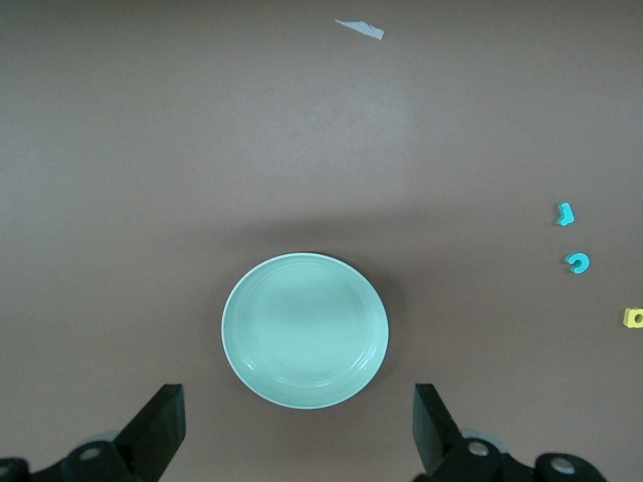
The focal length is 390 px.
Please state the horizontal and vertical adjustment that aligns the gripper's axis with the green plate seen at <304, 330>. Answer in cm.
1.5 left and 7.2 down
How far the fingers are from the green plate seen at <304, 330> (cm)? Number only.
32.4
